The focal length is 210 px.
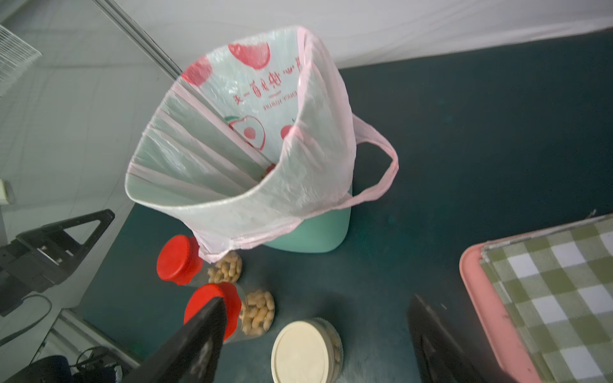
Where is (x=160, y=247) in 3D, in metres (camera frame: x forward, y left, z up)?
(0.552, 0.395, -0.147)

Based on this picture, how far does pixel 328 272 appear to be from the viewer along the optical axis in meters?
0.38

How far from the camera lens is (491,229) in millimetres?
322

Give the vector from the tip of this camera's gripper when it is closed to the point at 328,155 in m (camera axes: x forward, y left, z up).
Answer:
(0.119, -0.014, 0.080)

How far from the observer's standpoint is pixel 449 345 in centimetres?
6.8

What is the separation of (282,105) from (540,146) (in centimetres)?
41.6

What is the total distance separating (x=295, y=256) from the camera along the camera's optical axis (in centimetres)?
41.1

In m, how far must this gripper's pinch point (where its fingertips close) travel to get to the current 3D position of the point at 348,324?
0.28

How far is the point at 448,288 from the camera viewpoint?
1.016ft

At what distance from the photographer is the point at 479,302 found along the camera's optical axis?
0.29m

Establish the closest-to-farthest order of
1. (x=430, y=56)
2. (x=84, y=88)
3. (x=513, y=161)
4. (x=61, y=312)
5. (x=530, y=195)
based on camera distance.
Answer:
1. (x=530, y=195)
2. (x=513, y=161)
3. (x=430, y=56)
4. (x=61, y=312)
5. (x=84, y=88)

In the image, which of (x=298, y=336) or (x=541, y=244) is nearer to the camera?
(x=298, y=336)

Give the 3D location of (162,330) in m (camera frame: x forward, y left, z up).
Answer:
(0.444, 0.315, -0.278)

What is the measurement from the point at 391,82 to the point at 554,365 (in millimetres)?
509

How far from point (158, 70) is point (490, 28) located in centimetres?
97.2

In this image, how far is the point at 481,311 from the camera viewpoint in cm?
28.2

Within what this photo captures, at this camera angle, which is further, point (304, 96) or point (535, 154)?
point (535, 154)

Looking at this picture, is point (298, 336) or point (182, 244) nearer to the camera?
point (298, 336)

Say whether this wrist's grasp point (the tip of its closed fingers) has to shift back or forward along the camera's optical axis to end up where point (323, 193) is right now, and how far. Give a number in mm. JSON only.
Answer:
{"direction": "forward", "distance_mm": 132}

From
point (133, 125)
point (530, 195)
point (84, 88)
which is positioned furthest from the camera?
point (133, 125)

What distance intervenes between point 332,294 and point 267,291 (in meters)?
0.13

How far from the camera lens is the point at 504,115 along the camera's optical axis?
386mm

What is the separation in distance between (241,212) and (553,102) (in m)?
0.53

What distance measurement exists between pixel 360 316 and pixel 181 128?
364mm

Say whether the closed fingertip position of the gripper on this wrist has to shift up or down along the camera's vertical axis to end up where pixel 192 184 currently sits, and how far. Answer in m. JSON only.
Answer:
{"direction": "up", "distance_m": 0.053}

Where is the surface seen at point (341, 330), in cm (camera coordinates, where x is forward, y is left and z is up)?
(33.3, -4.2, -20.9)

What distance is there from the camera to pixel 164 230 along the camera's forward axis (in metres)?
0.57
